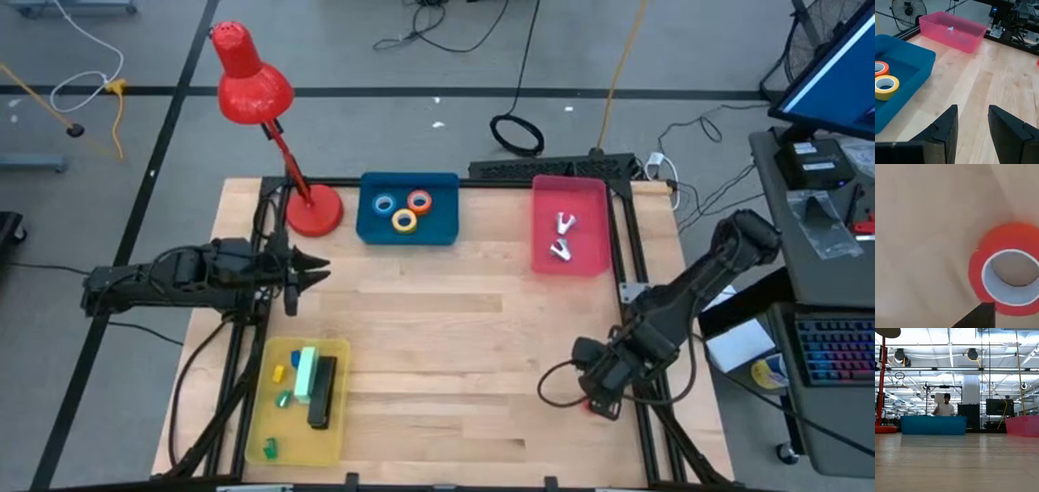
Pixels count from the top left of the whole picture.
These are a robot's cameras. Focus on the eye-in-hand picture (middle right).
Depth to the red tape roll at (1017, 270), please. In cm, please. Maybe 18.8 centimetres.
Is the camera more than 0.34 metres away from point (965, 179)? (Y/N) N
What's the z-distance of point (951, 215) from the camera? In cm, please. It's about 19.1 centimetres away.
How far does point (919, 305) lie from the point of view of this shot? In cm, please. I'd say 22.9 centimetres.
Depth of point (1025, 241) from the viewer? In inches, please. Around 6.3 inches.
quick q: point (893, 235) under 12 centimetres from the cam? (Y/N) N
